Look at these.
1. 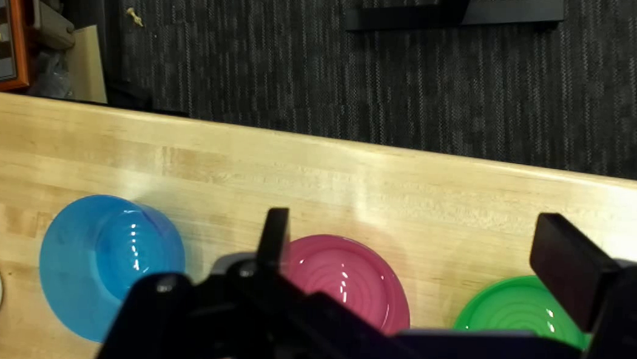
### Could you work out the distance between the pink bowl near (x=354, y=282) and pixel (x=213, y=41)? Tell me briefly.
~125 centimeters

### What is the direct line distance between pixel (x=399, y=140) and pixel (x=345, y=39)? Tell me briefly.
They're about 34 centimeters apart.

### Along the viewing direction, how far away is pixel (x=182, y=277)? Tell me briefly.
Close to 11 centimeters.

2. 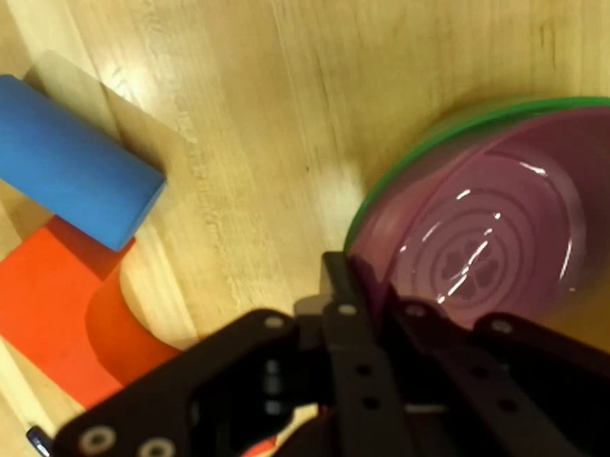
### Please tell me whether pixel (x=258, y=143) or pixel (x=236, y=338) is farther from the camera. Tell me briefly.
Pixel (x=258, y=143) is the more distant one.

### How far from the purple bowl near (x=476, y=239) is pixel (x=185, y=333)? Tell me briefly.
Around 16 centimeters, point to point.

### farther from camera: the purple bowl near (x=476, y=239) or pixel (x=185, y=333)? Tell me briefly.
Pixel (x=185, y=333) is further away.

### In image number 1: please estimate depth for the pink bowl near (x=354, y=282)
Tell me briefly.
The depth is 35 centimeters.

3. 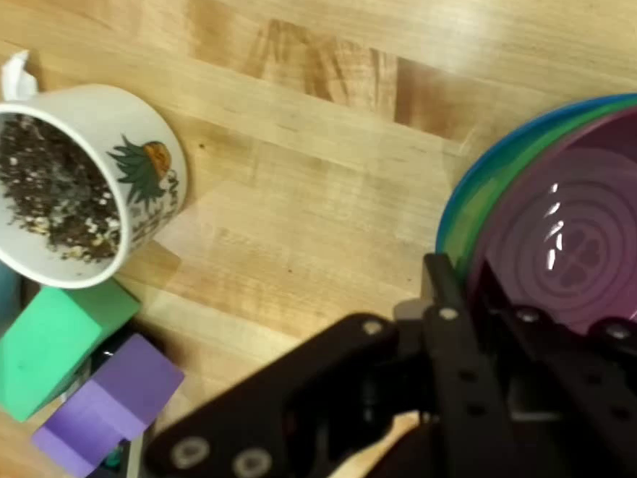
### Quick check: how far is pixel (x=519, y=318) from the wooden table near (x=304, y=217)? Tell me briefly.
Somewhere around 15 centimeters.

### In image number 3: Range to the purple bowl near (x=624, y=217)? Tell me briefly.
I'd say 19 centimeters.

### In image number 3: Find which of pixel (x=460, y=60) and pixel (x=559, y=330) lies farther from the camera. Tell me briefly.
Pixel (x=460, y=60), I'd say.

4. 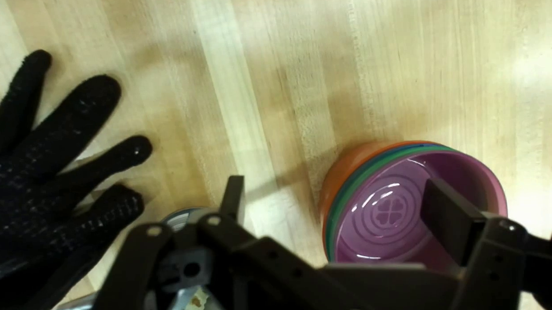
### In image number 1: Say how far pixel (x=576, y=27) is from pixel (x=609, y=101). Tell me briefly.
My estimate is 22 centimeters.

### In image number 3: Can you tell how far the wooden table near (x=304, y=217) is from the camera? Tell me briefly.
The wooden table near (x=304, y=217) sits about 26 centimeters away.

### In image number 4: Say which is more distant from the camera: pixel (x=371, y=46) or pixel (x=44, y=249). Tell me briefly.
Pixel (x=371, y=46) is the farther one.

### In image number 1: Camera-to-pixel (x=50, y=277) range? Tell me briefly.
It's about 38 centimeters away.

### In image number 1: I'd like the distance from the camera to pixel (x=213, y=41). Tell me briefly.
Roughly 142 centimeters.

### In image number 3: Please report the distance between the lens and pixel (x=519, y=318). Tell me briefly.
Its depth is about 12 centimeters.

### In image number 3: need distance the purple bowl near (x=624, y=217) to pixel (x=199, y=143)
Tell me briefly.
Roughly 19 centimeters.

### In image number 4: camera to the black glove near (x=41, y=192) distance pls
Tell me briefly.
Roughly 21 centimeters.

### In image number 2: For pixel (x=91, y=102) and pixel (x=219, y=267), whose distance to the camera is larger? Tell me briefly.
Pixel (x=219, y=267) is farther.

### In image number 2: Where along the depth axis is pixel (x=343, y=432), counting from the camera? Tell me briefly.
The camera is 8 centimeters from pixel (x=343, y=432).

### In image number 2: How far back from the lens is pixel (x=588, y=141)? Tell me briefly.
Approximately 18 centimeters.

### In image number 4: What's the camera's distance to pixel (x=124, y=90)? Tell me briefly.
It's roughly 22 centimeters from the lens.

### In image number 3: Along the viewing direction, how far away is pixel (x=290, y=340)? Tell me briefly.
Roughly 29 centimeters from the viewpoint.

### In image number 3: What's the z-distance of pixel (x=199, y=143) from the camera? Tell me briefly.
Maybe 25 centimeters.

